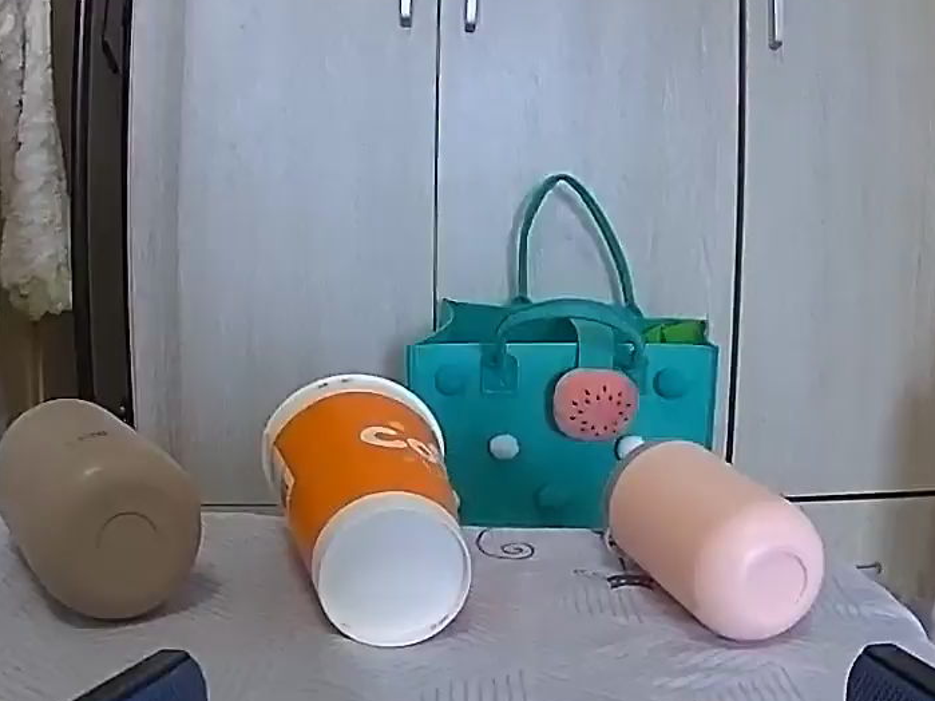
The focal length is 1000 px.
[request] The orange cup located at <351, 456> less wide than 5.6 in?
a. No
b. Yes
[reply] b.
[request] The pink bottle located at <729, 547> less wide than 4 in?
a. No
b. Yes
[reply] b.
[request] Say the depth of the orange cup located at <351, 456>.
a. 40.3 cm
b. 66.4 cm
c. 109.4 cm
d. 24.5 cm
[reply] a.
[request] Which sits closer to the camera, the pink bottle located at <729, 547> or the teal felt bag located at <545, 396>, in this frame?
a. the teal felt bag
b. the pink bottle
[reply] b.
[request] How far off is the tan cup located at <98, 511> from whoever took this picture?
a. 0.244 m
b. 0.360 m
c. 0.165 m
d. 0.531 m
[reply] b.
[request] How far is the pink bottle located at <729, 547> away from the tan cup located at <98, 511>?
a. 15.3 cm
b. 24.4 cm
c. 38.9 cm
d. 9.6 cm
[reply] b.
